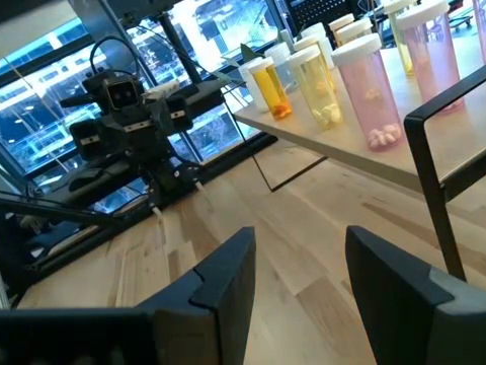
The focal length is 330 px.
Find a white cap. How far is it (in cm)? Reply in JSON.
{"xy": [415, 16], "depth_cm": 19.8}
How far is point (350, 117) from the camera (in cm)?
26.7
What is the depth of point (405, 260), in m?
0.079
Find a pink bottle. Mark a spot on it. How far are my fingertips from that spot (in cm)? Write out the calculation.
Where the fingertips would meet: at (306, 239), depth ≈ 10.9 cm
Pink bottle: at (356, 56), depth ≈ 19.0 cm
Ahead = object depth - fingertip depth = 19.0 - 10.9 = 8.1 cm
Right of the fingertips ≈ 3.7 cm
Down from the fingertips ≈ -9.2 cm
Straight-line distance = √(ahead² + right² + down²) = √(8.1² + 3.7² + (-9.2)²) = 12.8 cm
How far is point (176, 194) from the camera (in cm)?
72.7
